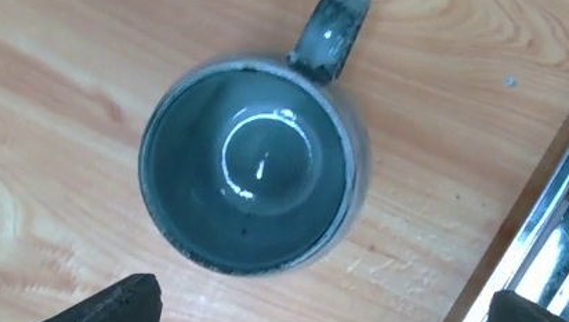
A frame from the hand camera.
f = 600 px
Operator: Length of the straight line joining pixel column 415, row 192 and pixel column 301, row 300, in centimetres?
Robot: 8.2 centimetres
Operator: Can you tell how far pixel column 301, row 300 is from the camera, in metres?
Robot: 0.310 metres
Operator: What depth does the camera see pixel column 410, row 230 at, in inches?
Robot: 12.0 inches
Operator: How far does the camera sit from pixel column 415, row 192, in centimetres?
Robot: 30.3 centimetres
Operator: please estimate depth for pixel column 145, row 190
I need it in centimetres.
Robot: 22.6 centimetres
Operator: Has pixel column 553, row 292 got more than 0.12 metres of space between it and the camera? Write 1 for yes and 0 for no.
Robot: 1
